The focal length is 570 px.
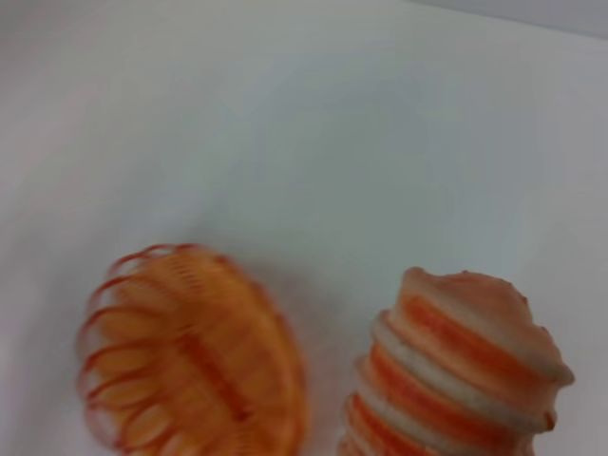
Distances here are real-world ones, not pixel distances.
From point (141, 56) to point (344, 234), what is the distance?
298 millimetres

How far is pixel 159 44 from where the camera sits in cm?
55.1

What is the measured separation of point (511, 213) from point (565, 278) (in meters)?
0.051

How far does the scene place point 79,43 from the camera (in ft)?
1.979

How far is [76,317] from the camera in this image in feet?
1.504

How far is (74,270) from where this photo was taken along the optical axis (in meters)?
0.480

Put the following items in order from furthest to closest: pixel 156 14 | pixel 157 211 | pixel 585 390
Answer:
1. pixel 156 14
2. pixel 157 211
3. pixel 585 390

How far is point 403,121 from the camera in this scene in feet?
1.346

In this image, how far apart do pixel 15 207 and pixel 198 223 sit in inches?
8.21

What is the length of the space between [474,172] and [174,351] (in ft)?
0.766

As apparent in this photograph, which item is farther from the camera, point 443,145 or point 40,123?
point 40,123

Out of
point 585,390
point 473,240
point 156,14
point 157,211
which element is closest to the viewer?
point 585,390

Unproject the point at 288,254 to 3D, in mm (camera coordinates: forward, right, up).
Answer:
(405, -15, -18)

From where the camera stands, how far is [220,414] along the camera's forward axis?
364 millimetres

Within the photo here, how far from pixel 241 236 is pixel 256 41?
18.3 cm

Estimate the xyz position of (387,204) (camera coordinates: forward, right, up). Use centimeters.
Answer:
(39.0, 5.2, 1.7)

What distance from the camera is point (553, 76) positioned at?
379 mm

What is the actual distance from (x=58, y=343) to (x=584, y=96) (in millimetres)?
418

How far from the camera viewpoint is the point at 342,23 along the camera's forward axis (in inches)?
18.42

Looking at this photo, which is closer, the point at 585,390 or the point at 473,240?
the point at 585,390

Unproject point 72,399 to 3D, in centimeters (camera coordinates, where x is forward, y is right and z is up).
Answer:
(42.9, -17.5, -12.6)

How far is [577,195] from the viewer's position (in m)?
0.343

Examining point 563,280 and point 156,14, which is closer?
point 563,280
